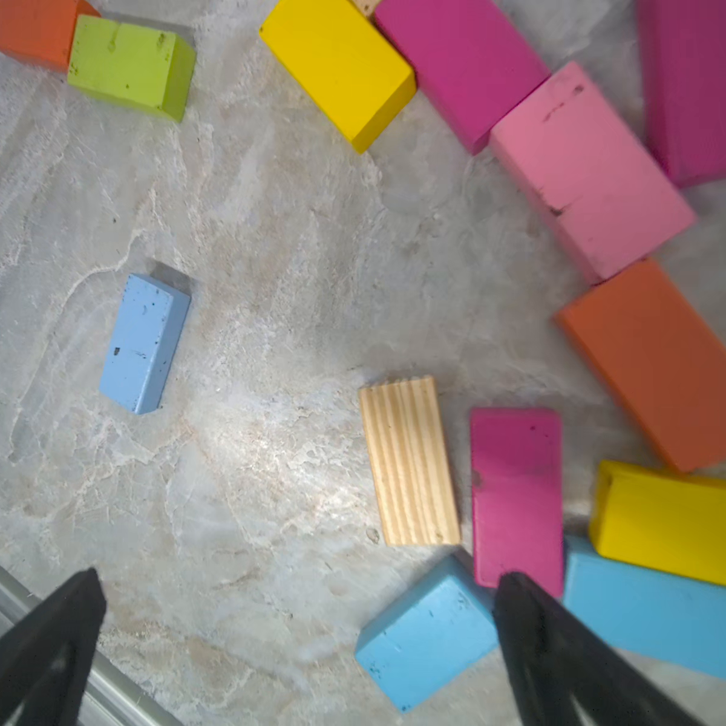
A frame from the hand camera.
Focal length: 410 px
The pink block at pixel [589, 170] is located 146 mm from the end effector's fingertips.
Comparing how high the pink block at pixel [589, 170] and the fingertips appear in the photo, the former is higher.
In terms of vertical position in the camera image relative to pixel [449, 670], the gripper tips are further up.
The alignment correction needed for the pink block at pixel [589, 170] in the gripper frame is 90 mm to the right and 81 mm up.
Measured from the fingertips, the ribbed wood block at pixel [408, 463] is 77 mm away.
